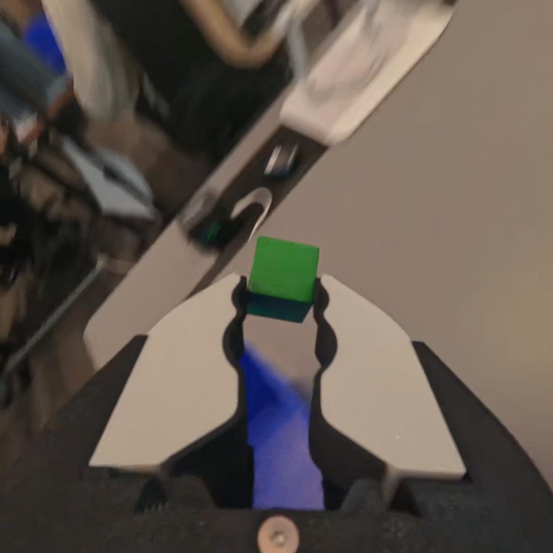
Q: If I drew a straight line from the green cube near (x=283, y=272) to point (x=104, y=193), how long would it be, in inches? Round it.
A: approximately 70 inches
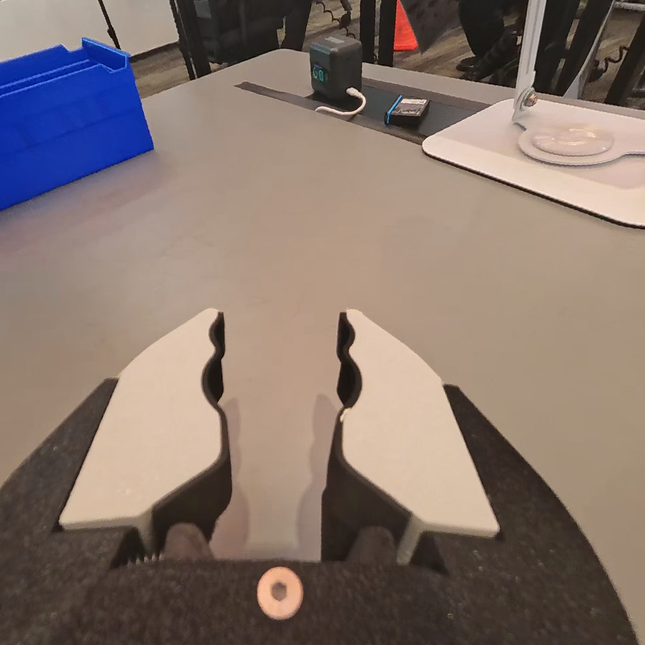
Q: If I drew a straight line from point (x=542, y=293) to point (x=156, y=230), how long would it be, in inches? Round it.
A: approximately 13 inches
